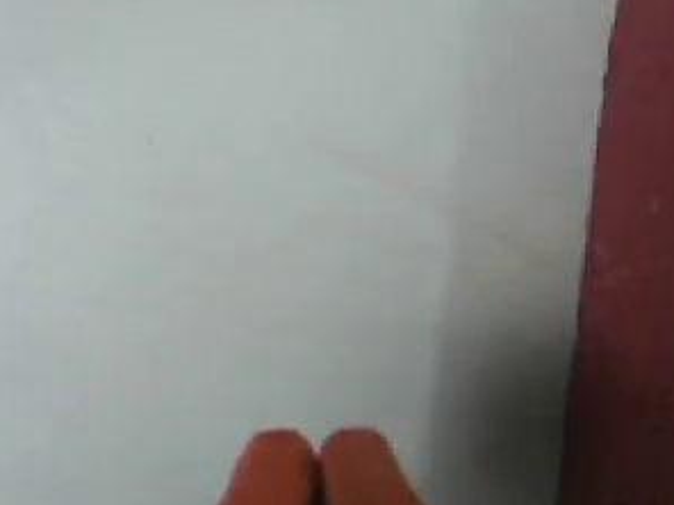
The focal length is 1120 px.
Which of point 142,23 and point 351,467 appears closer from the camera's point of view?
point 351,467

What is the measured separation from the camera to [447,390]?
0.579 ft

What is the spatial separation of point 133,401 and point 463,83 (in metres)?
0.070

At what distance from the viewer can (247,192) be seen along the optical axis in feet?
0.558

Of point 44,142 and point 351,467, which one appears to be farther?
point 44,142

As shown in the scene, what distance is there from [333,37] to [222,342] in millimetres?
50

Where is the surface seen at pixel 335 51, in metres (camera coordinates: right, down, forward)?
(0.000, -0.031, 0.170)

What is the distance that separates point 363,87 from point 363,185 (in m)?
0.015

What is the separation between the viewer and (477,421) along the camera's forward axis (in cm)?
17.7

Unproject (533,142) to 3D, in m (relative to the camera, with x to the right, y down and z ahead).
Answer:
(0.031, -0.017, 0.175)

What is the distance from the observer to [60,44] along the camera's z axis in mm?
165

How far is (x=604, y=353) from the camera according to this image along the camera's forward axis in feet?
0.539

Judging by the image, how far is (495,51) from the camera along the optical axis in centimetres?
17.3

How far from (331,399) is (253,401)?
12mm

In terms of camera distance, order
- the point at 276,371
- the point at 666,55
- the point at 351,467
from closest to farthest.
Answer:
1. the point at 351,467
2. the point at 666,55
3. the point at 276,371

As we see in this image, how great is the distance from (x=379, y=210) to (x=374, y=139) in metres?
0.011

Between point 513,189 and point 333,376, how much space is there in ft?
0.132

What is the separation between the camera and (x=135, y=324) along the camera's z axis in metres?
0.170

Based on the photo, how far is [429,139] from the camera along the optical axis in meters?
0.173

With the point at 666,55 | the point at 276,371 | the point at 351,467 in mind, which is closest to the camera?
the point at 351,467

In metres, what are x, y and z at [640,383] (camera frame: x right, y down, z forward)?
(0.040, 0.017, 0.150)

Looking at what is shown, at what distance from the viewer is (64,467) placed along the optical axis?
0.558 feet

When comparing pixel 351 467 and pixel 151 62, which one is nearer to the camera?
pixel 351 467
